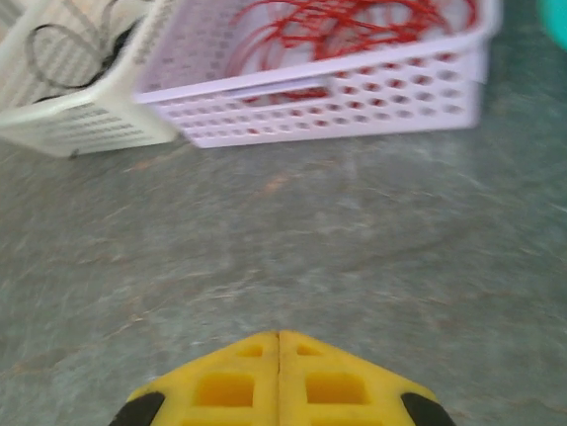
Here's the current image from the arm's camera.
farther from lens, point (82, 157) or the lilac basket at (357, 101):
Point (82, 157)
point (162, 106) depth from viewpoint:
30.0 centimeters
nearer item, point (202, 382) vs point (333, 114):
Point (202, 382)
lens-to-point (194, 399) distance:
6.5 centimeters
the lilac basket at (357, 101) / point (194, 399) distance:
22.1 centimeters
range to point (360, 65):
21.1 centimeters
